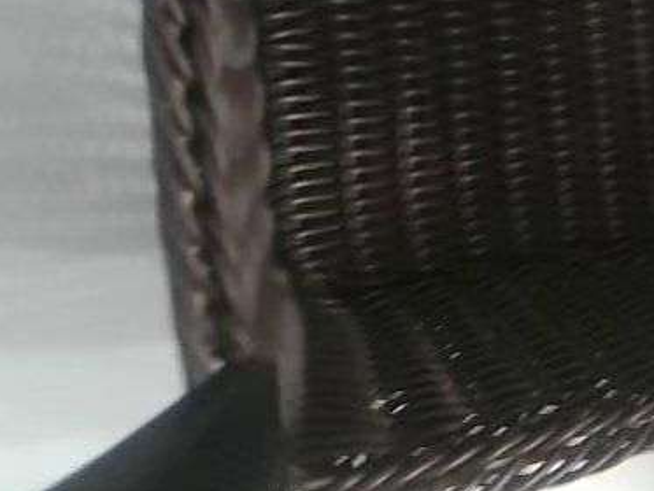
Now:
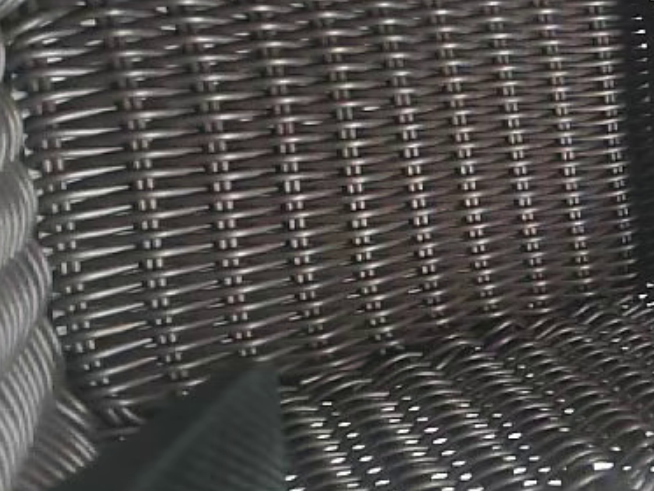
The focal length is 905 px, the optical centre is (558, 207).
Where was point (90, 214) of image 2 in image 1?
[300, 116]
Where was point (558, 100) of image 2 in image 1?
out of view
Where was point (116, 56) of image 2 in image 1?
out of view
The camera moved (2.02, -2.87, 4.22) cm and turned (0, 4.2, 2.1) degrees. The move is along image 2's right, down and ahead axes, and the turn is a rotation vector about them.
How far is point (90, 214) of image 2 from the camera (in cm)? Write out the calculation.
In image 1: (300, 116)
Lens distortion: small
Without the rotation = (300, 116) rotated by (0, -4.2, -2.1) degrees = (223, 125)
Disparity in x = 223 − 90 = 133 px
Pixels from centre = 223 − 558 = -335 px
Depth = (focal length × move right − pixels from centre × move ahead) / disparity = (905 × 2.02 − (-335) × 4.22) / 133 = (1828.1 − (-1413.7)) / 133 = 3241.8 / 133 = 24.4 cm
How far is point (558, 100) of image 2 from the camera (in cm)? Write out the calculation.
In image 1: out of view, so can't triangulate
Estimated depth ≈ 34.0 cm
